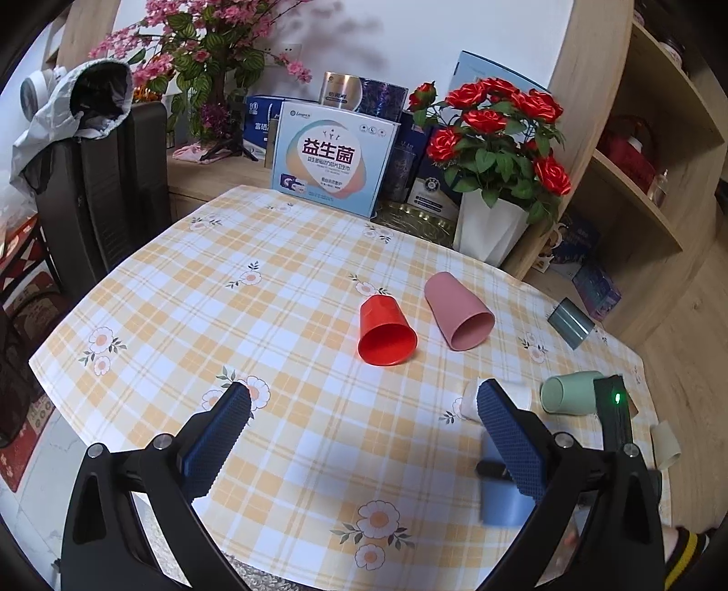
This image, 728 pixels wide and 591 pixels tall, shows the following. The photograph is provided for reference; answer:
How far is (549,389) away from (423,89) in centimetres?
60.0

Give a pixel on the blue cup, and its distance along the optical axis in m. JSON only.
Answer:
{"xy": [502, 504], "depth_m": 0.192}

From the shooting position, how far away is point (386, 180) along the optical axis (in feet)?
2.327

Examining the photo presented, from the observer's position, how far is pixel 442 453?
258mm

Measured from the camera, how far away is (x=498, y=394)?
0.095 metres

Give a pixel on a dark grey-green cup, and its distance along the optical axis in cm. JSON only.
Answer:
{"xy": [569, 317], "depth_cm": 45.3}

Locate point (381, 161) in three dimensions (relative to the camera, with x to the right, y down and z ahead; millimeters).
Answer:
(44, -311, 564)

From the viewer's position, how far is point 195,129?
0.690 metres

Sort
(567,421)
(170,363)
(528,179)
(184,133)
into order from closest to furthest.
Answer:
(170,363)
(567,421)
(528,179)
(184,133)

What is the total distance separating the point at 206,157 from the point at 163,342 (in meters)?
0.768

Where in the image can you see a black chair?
[100, 195]

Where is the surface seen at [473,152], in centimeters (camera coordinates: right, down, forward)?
(19.1, -25.7, 40.6)

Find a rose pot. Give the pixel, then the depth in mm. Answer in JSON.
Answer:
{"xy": [490, 232], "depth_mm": 521}

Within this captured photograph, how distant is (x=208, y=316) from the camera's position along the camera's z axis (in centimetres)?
31.0

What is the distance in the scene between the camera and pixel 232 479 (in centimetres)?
19.0

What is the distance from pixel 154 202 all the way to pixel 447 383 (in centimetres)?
77.9

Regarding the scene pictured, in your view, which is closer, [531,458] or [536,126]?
[531,458]

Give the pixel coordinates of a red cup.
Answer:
(385,331)

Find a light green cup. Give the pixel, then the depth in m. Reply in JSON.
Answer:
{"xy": [568, 393], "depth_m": 0.296}

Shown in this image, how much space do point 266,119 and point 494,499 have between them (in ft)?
3.396

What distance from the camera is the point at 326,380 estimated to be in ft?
0.967

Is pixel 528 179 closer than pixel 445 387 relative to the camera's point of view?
No

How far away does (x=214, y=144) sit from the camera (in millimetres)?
763
